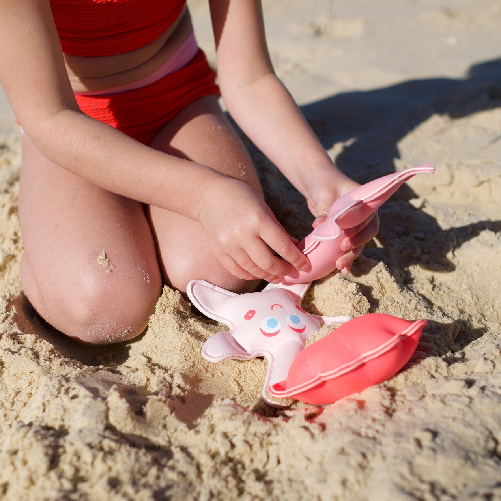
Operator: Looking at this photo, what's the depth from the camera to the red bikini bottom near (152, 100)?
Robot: 922 millimetres
